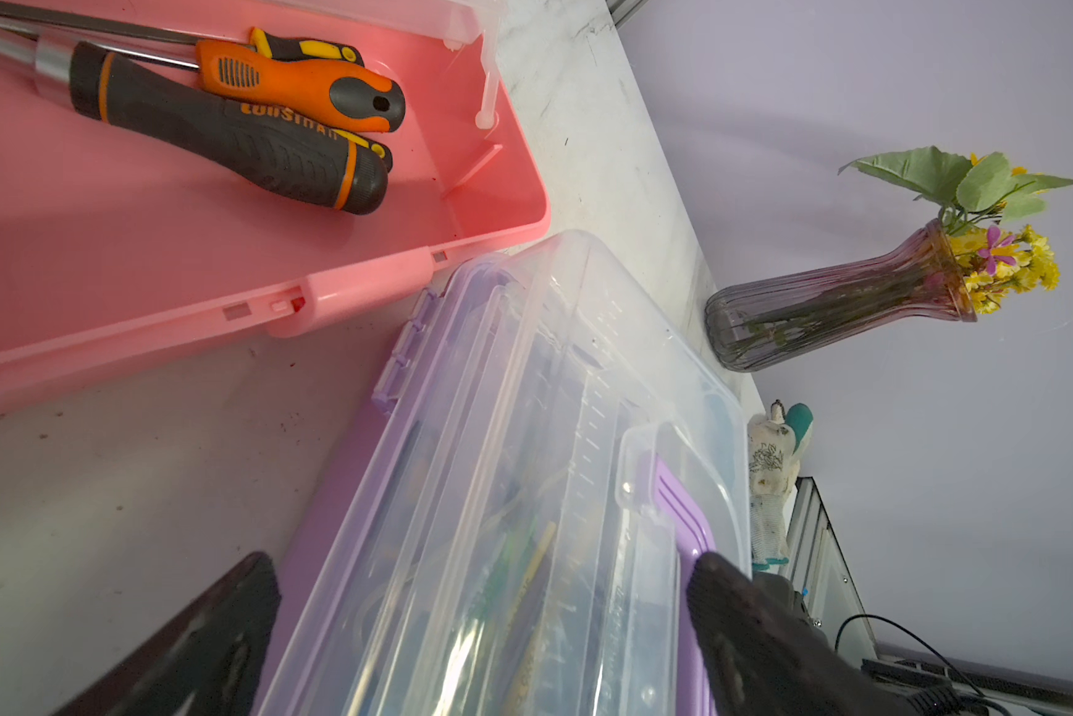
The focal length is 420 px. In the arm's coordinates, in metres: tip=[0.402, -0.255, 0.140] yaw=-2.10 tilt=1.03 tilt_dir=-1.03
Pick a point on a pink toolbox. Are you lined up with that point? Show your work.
Pink toolbox: at (96, 253)
Where the gripper would land if lowered straight down: (321, 550)
Error right in the picture: about -0.099 m
Error up in the picture: about 0.098 m
Picture right, in the arm's axes = (cos(yaw), sin(yaw)) = (cos(-2.10), sin(-2.10)) = (-0.505, -0.863)
Picture up, in the arm's axes = (-sin(yaw), cos(yaw)) = (0.863, -0.505)
Move = error right * picture right + error up * picture up = -0.099 * (-0.505, -0.863) + 0.098 * (0.863, -0.505) = (0.135, 0.036) m
New position = tip + move = (0.402, -0.255) + (0.135, 0.036) = (0.537, -0.219) m
Length of the move = sqrt(0.135^2 + 0.036^2) = 0.140 m
Lined up (within 0.02 m)? 0.140 >= 0.02, so no
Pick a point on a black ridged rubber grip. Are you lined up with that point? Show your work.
Black ridged rubber grip: at (273, 145)
Where the gripper would land if lowered straight down: (321, 550)
Error right in the picture: about -0.054 m
Error up in the picture: about 0.150 m
Picture right, in the arm's axes = (cos(yaw), sin(yaw)) = (cos(-2.10), sin(-2.10)) = (-0.505, -0.863)
Picture up, in the arm's axes = (-sin(yaw), cos(yaw)) = (0.863, -0.505)
Move = error right * picture right + error up * picture up = -0.054 * (-0.505, -0.863) + 0.150 * (0.863, -0.505) = (0.157, -0.029) m
New position = tip + move = (0.402, -0.255) + (0.157, -0.029) = (0.559, -0.284) m
Length of the move = sqrt(0.157^2 + (-0.029)^2) = 0.160 m
Lined up (within 0.02 m)? 0.160 >= 0.02, so no
